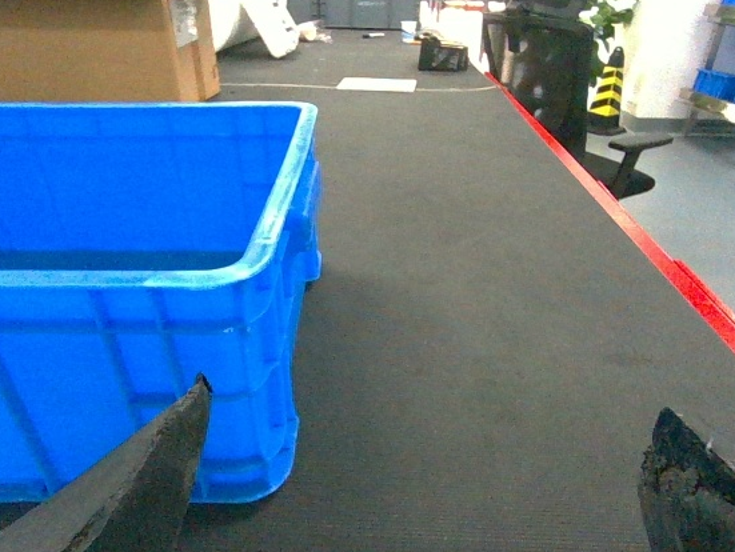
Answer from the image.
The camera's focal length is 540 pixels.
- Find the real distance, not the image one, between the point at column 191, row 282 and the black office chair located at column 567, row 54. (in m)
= 1.699
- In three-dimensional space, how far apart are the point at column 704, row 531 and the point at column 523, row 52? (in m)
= 1.906
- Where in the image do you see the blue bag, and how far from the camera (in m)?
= no blue bag visible
